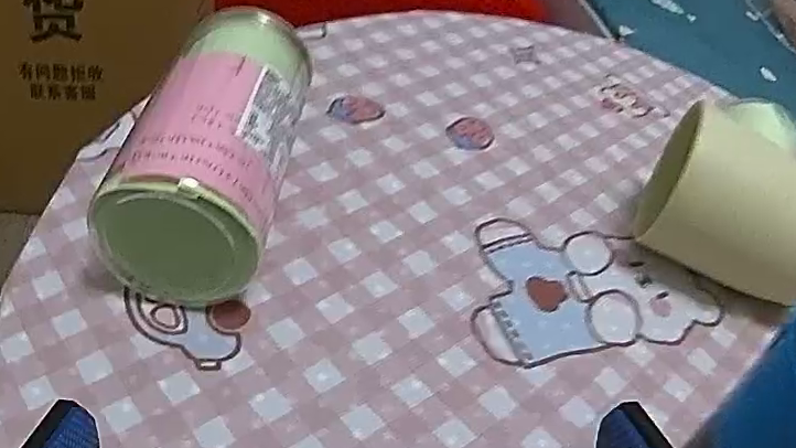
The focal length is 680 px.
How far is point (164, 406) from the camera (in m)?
0.233
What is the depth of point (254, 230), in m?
0.239
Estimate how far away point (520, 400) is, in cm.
25.5
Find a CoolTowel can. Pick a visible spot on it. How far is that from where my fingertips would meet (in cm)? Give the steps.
Where the fingertips would meet: pixel (345, 397), depth ≈ 13.1 cm
CoolTowel can: pixel (183, 205), depth ≈ 22.9 cm
Forward = object depth − fingertip depth = 22.9 − 13.1 = 9.8 cm
Right of the fingertips ≈ -5.6 cm
Down from the fingertips ≈ -4.0 cm
Distance = √(forward² + right² + down²) = √(9.8² + (-5.6)² + (-4.0)²) = 12.0 cm
